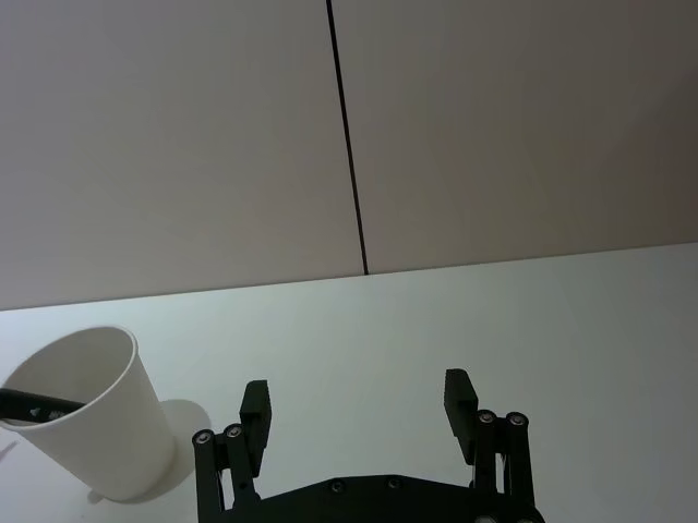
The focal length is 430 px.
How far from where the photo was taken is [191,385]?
1.436 ft

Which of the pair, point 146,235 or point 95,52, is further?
point 146,235

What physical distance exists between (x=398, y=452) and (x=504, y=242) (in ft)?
0.964

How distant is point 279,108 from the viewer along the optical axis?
432 millimetres

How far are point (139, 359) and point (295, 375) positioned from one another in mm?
162

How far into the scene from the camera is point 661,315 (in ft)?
1.444

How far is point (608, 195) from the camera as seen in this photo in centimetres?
49.0

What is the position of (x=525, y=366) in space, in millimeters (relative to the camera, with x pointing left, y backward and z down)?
(-171, -411, 101)

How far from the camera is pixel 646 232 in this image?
20.51 inches

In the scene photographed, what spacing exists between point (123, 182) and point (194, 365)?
21.9 cm

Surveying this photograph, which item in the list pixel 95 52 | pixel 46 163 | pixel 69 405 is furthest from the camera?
pixel 46 163

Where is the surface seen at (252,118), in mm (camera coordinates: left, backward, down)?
(96, -437, -147)

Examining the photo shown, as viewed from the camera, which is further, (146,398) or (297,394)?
(297,394)

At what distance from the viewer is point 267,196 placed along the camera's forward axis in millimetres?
491

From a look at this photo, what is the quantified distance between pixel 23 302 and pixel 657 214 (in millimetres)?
820

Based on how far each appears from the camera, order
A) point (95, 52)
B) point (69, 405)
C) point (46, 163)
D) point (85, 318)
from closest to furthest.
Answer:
point (69, 405), point (95, 52), point (46, 163), point (85, 318)

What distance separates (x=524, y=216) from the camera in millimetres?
507

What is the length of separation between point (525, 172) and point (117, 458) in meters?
0.466

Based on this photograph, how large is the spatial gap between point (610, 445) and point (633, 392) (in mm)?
60

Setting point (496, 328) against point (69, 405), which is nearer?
point (69, 405)

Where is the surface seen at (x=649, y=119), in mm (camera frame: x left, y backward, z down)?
(-312, -438, -147)

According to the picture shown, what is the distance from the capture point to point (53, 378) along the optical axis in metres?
0.321

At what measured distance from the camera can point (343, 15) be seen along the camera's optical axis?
15.08 inches
